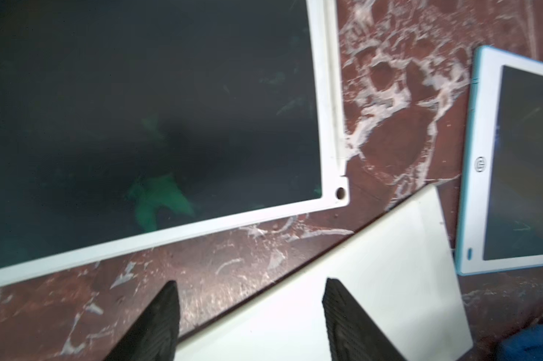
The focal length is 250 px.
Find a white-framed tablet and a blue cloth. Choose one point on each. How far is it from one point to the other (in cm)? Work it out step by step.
White-framed tablet: pixel (533, 188), depth ≈ 24.4 cm
Blue cloth: pixel (541, 351), depth ≈ 24.2 cm
Gap across the image ≈ 15.0 cm
Depth gap = 24.4 - 24.2 = 0.2 cm
Distance = √(gap across the image² + depth gap²) = √(15.0² + 0.2²) = 15.0 cm
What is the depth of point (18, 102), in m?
0.119
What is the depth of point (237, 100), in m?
0.151
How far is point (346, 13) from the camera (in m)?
0.176
